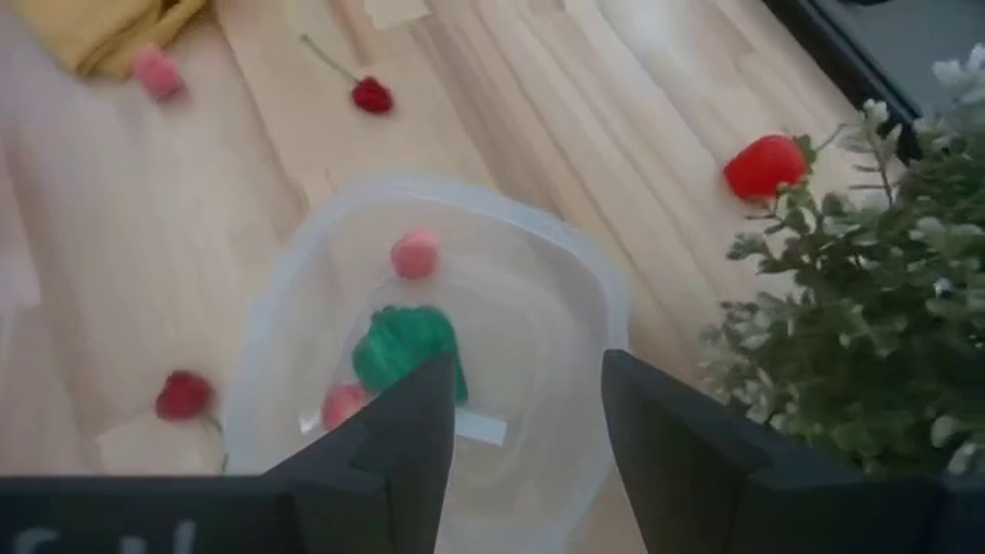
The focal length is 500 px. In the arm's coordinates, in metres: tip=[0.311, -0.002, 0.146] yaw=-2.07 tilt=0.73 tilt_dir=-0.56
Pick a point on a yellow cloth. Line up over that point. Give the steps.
Yellow cloth: at (94, 31)
Going straight down, the gripper lands at: (493, 429)
Gap right in the picture ≈ -0.244 m
Gap up in the picture ≈ 0.226 m
Picture right, in the arm's axes = (cos(yaw), sin(yaw)) = (cos(-2.07), sin(-2.07)) = (-0.479, -0.878)
Picture up, in the arm's axes = (-sin(yaw), cos(yaw)) = (0.878, -0.479)
Move = gap right × picture right + gap up × picture up = -0.244 × (-0.479, -0.878) + 0.226 × (0.878, -0.479) = (0.315, 0.106) m
New position = tip + move = (0.311, -0.002) + (0.315, 0.106) = (0.626, 0.104) m
Distance to move = √(0.315² + 0.106²) = 0.332 m
Lined up already (within 0.02 m)? 0.332 ≥ 0.02, so no
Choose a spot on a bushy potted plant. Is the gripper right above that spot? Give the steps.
Bushy potted plant: at (847, 359)
Going straight down, the gripper lands at: (493, 429)
Gap right in the picture ≈ 0.099 m
Gap up in the picture ≈ 0.011 m
Picture right, in the arm's axes = (cos(yaw), sin(yaw)) = (cos(-2.07), sin(-2.07)) = (-0.479, -0.878)
Picture up, in the arm's axes = (-sin(yaw), cos(yaw)) = (0.878, -0.479)
Move = gap right × picture right + gap up × picture up = 0.099 × (-0.479, -0.878) + 0.011 × (0.878, -0.479) = (-0.038, -0.092) m
New position = tip + move = (0.311, -0.002) + (-0.038, -0.092) = (0.273, -0.094) m
Distance to move = √((-0.038)² + (-0.092)²) = 0.100 m
Lined up (within 0.02 m)? 0.100 ≥ 0.02, so no
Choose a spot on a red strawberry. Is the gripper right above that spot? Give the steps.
Red strawberry: at (767, 166)
Going straight down, the gripper lands at: (493, 429)
Gap right in the picture ≈ 0.169 m
Gap up in the picture ≈ 0.156 m
Picture right, in the arm's axes = (cos(yaw), sin(yaw)) = (cos(-2.07), sin(-2.07)) = (-0.479, -0.878)
Picture up, in the arm's axes = (-sin(yaw), cos(yaw)) = (0.878, -0.479)
Move = gap right × picture right + gap up × picture up = 0.169 × (-0.479, -0.878) + 0.156 × (0.878, -0.479) = (0.056, -0.223) m
New position = tip + move = (0.311, -0.002) + (0.056, -0.223) = (0.367, -0.225) m
Distance to move = √(0.056² + (-0.223)²) = 0.230 m
Lined up (within 0.02 m)? 0.230 ≥ 0.02, so no
